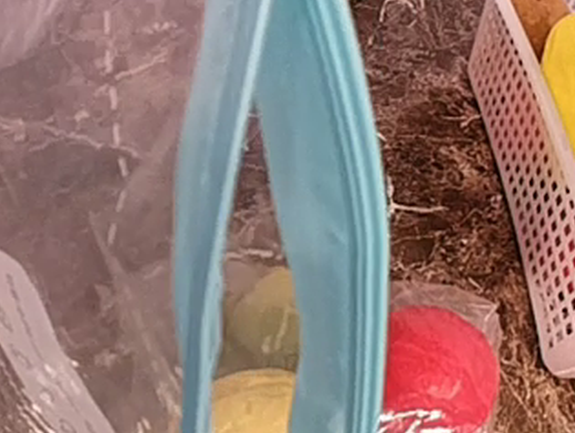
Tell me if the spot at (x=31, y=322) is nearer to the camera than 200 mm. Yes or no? No.
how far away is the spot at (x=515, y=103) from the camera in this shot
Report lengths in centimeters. Depth: 42.9 cm.
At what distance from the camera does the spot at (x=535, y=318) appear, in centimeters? The spot at (x=535, y=318) sits about 40.3 cm away.
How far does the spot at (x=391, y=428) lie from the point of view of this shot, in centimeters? About 26.7 cm from the camera.
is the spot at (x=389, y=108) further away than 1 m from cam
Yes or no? No.
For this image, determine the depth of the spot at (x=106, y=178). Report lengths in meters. About 0.359 m.
